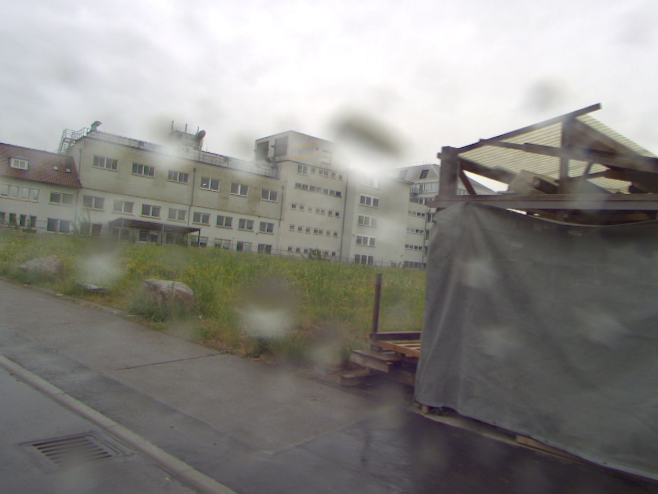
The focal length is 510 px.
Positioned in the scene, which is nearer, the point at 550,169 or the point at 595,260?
the point at 595,260

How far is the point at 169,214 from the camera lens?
264 feet

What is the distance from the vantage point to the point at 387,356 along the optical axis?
18.6 ft

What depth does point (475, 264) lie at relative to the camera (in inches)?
184

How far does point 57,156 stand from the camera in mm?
66344

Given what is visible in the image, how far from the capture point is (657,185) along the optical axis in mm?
4407

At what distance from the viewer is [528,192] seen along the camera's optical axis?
5137mm

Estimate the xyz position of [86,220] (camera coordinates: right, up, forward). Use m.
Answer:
(-29.34, 3.10, 63.47)

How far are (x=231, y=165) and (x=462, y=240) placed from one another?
7570cm

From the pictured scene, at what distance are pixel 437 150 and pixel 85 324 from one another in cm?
593

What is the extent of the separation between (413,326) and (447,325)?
16.3ft

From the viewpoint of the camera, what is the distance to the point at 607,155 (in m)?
4.55

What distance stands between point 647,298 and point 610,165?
1018 mm

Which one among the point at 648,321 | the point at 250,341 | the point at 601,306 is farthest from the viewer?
the point at 250,341

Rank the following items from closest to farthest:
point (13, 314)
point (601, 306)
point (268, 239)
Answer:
point (601, 306), point (13, 314), point (268, 239)

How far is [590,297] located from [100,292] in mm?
9514

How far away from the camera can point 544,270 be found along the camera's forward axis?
4.22m

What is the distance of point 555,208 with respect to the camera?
13.9 ft

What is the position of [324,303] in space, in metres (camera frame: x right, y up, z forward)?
(-0.08, -1.20, 11.29)

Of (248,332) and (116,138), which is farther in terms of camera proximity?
(116,138)

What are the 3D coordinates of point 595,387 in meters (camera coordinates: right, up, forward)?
(2.06, -1.04, 3.88)

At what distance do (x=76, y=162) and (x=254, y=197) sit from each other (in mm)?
23635

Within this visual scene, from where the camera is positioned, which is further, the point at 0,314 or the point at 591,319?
the point at 0,314
